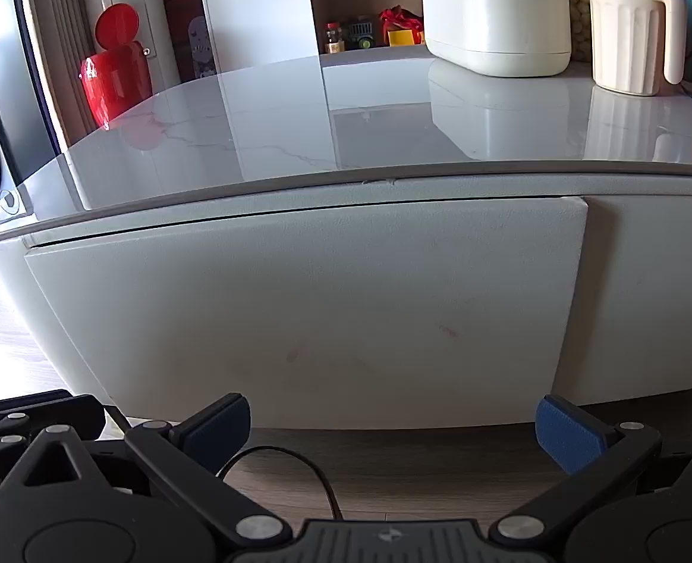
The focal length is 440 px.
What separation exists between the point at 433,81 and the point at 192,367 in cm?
35.7

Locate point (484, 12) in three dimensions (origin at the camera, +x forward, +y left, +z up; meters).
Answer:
(0.369, -0.131, 0.271)

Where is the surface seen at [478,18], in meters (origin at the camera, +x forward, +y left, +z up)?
(0.379, -0.127, 0.270)

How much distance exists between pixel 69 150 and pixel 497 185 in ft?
1.833

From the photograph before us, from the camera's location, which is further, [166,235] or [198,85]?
[198,85]

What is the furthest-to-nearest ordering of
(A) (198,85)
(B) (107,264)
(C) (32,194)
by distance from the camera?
(A) (198,85), (C) (32,194), (B) (107,264)

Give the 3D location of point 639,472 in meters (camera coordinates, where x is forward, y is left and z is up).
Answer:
(0.064, -0.054, -0.036)

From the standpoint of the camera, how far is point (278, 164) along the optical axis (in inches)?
10.98

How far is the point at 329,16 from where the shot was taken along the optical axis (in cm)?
157.3

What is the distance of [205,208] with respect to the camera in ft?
0.904

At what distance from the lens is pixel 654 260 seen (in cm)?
25.6

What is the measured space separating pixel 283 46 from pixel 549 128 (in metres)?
1.542

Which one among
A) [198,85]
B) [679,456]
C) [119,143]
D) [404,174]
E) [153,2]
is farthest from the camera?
[153,2]

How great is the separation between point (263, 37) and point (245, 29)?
0.274 feet

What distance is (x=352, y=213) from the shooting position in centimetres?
25.7

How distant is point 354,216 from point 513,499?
383 millimetres

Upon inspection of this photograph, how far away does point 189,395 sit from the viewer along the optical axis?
38.7 centimetres

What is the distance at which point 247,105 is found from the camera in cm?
45.3

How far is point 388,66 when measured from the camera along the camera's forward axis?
1.687 feet

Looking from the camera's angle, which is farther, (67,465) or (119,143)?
(119,143)

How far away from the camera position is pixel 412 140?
277 millimetres

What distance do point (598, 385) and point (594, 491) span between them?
0.337 meters

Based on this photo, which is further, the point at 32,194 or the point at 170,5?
the point at 170,5
